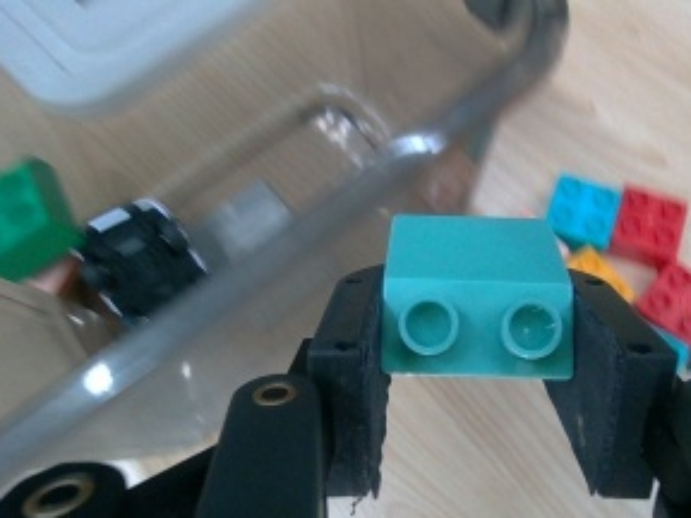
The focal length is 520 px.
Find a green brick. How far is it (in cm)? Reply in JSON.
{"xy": [15, 217], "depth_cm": 19.4}
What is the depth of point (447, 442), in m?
0.23
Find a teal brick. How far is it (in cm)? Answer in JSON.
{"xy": [473, 308], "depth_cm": 9.4}
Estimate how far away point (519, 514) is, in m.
0.22
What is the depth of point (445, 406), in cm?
24.0
